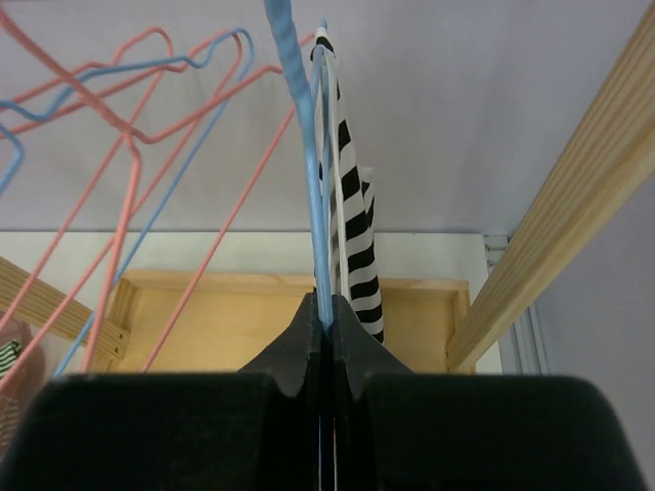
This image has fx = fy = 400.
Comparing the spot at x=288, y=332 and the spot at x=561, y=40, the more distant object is the spot at x=561, y=40.
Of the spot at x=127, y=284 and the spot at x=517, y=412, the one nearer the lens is the spot at x=517, y=412.
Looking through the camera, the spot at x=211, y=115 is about forty-nine centimetres away.
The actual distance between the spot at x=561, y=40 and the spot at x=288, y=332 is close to forty-three centimetres.
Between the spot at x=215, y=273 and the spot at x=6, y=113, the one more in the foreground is the spot at x=6, y=113.
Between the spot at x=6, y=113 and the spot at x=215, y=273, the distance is thirty-four centimetres.
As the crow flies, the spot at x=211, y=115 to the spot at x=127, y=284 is thirty-five centimetres.
